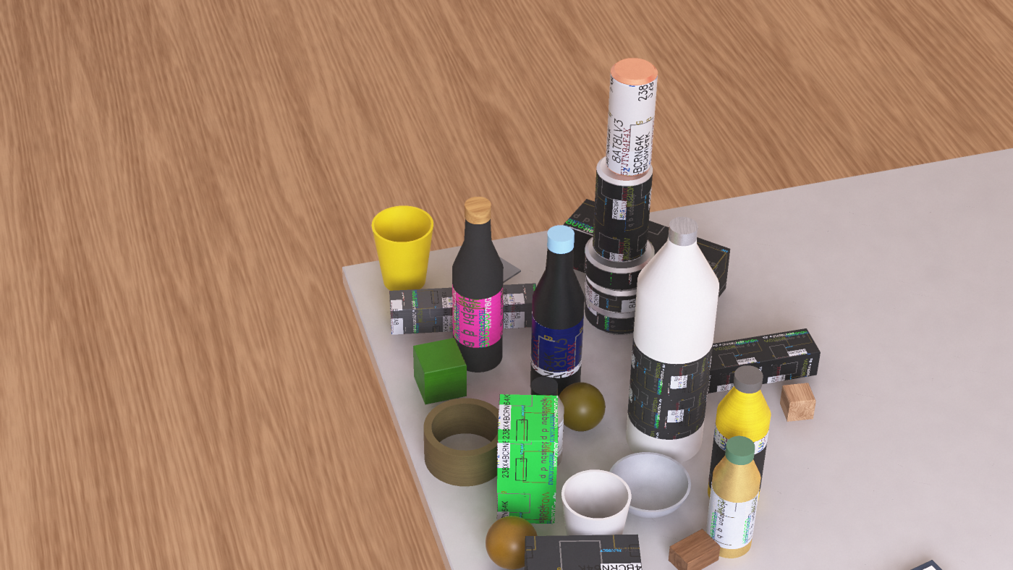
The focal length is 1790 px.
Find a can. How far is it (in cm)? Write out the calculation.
Location: (631, 116)
Edges: (628, 176), (634, 57)
Size in pixels = sqrt((634 - 628)**2 + (176 - 57)**2) = 119 px
Real size ~ 14.0 cm
Distance from the camera = focal length * real size / size in pixels = 1790 * 14.0 / 119 = 210.6 cm
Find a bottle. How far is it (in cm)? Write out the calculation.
Location: (558, 314)
Edges: (532, 309), (583, 311)
Size in pixels = sqrt((583 - 532)**2 + (311 - 309)**2) = 51 px
Real size ~ 5.9 cm
Distance from the camera = focal length * real size / size in pixels = 1790 * 5.9 / 51 = 207.1 cm
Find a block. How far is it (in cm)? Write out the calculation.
Location: (694, 552)
Edges: (673, 564), (715, 541)
Size in pixels = sqrt((715 - 673)**2 + (564 - 541)**2) = 48 px
Real size ~ 5.2 cm
Distance from the camera = focal length * real size / size in pixels = 1790 * 5.2 / 48 = 193.9 cm
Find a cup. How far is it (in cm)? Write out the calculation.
Location: (595, 503)
Edges: (562, 502), (629, 502)
Size in pixels = 629 - 562 = 67 px
Real size ~ 7.1 cm
Distance from the camera = focal length * real size / size in pixels = 1790 * 7.1 / 67 = 189.7 cm
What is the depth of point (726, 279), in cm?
227.4
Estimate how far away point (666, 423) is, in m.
2.002
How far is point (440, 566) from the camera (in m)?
3.163
